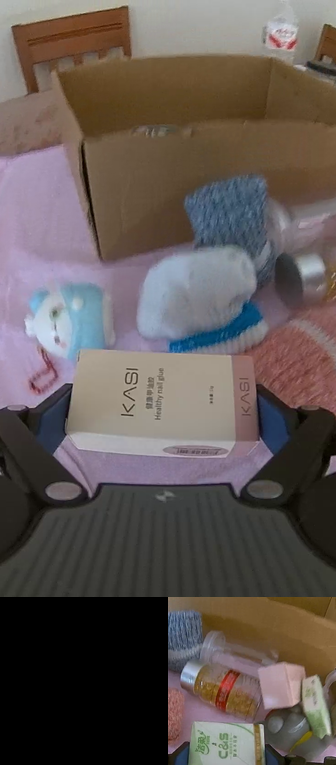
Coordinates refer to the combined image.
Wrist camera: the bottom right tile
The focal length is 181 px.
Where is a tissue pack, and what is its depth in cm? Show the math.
Location: (227, 752)
Opposite edges: (189, 748), (264, 750)
Span in pixels = √((264 - 189)² + (750 - 748)²) = 75 px
Actual span ≈ 5.1 cm
Distance = focal length × actual span / span in pixels = 181 × 5.1 / 75 = 12.3 cm
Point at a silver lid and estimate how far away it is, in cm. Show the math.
Location: (191, 676)
Opposite edges: (184, 689), (196, 659)
Span in pixels = √((196 - 184)² + (689 - 659)²) = 32 px
Actual span ≈ 3.5 cm
Distance = focal length × actual span / span in pixels = 181 × 3.5 / 32 = 19.8 cm
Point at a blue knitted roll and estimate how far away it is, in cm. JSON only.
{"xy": [180, 638], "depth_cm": 19.6}
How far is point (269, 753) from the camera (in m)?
0.111
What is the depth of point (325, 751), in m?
0.182
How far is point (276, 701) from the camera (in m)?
0.154
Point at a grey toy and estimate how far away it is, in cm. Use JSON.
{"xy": [291, 733], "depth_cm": 15.6}
